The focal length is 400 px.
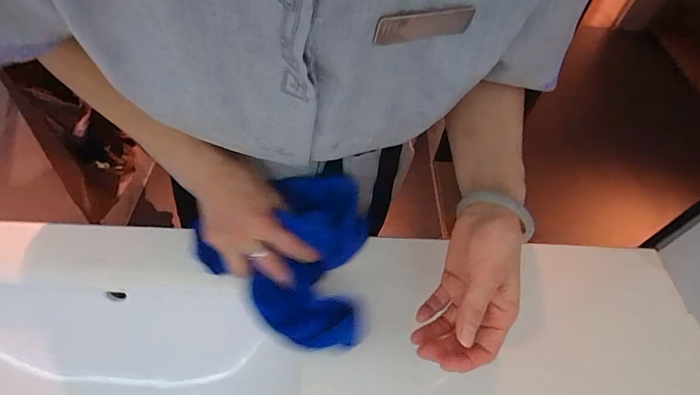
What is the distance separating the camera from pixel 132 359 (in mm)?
525

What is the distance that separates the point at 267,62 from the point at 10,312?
1.624 ft

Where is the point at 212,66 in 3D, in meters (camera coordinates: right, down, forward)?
(-0.090, -0.085, 0.259)

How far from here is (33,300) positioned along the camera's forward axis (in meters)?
0.51

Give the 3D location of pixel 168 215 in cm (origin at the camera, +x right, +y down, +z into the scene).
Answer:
(-65.9, 6.7, 144.5)

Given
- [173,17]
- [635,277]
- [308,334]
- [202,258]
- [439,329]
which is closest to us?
[173,17]

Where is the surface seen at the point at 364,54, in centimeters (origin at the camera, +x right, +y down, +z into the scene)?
(0.9, -9.0, 25.0)

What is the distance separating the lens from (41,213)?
0.97 meters

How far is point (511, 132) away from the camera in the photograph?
0.39 m

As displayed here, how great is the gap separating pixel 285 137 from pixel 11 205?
923 mm

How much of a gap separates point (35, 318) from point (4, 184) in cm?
55.2

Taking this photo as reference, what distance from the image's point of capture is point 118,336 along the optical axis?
53.4 centimetres

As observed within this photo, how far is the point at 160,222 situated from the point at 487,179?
1340 mm

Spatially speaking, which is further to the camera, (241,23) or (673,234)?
(673,234)

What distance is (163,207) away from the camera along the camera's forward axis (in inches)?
56.80

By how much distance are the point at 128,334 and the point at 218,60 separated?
17.66 inches

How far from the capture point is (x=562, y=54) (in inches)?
14.45

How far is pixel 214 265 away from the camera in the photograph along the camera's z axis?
0.44 m

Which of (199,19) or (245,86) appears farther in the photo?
(245,86)

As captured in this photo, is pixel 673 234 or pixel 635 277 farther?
pixel 635 277

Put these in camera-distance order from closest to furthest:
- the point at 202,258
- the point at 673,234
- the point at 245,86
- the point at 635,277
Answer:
the point at 245,86
the point at 202,258
the point at 673,234
the point at 635,277

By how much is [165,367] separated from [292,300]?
0.24 metres

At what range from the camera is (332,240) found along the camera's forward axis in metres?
0.47
